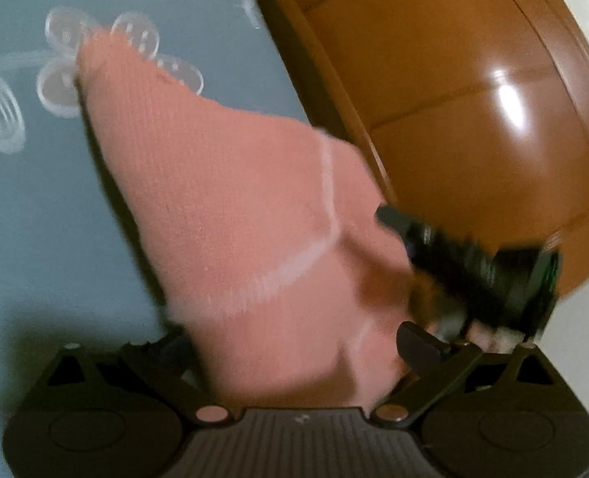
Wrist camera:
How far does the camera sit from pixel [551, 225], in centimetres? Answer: ~33.9 cm
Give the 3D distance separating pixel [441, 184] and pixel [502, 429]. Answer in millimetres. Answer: ~397 mm
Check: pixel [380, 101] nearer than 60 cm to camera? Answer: yes
